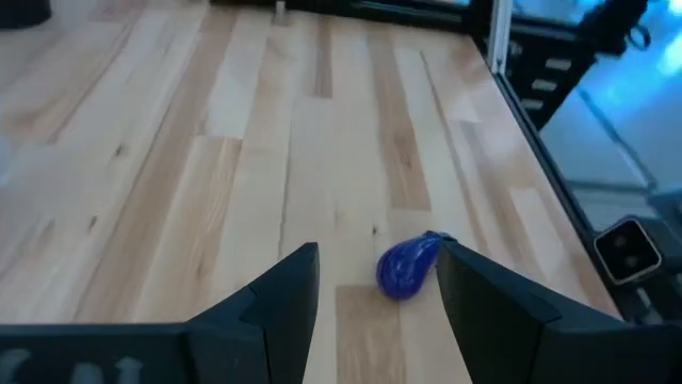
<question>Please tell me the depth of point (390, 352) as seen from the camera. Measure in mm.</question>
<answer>227 millimetres</answer>
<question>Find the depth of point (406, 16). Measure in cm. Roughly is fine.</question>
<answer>54 centimetres</answer>
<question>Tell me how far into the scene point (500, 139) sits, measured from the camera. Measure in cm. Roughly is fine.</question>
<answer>39 centimetres</answer>
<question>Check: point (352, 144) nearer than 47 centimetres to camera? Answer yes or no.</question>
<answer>Yes</answer>
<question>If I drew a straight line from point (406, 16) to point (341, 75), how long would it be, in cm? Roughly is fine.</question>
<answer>20 centimetres</answer>
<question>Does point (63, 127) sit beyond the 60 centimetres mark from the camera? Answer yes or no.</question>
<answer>No</answer>
